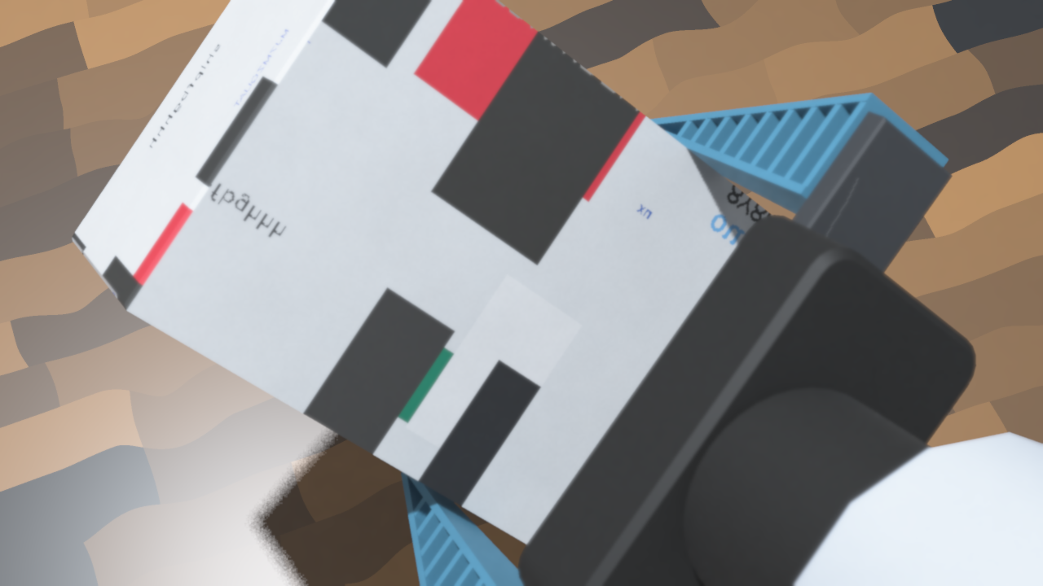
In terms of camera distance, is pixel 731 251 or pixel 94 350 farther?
pixel 94 350

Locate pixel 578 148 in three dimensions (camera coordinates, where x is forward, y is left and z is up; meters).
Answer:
(0.349, -0.012, 0.029)

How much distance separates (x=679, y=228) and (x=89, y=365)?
0.746ft

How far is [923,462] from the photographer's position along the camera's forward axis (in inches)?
9.16

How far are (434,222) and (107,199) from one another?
7.4cm

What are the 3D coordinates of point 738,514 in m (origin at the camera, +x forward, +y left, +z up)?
(0.265, -0.034, -0.034)

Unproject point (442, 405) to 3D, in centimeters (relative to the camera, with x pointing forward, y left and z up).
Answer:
(35.1, 1.6, -2.3)

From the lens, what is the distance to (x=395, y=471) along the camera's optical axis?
504 mm

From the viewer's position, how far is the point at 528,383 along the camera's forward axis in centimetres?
35.8

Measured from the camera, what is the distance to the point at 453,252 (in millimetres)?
344

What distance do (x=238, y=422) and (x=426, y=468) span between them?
0.557 feet

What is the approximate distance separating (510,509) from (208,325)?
0.08 meters

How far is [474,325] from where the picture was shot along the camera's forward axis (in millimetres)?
350

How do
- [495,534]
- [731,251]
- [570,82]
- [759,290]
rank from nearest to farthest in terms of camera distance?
[759,290]
[570,82]
[731,251]
[495,534]

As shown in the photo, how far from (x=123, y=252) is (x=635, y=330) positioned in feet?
0.35

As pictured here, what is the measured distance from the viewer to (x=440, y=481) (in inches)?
14.00

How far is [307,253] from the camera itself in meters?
0.33

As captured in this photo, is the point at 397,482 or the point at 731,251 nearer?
the point at 731,251

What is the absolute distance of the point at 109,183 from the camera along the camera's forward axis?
369 millimetres

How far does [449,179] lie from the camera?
1.113 feet

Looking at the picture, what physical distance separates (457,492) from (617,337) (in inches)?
1.86

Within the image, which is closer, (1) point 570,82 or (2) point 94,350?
(1) point 570,82

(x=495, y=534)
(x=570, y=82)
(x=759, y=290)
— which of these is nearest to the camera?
(x=759, y=290)
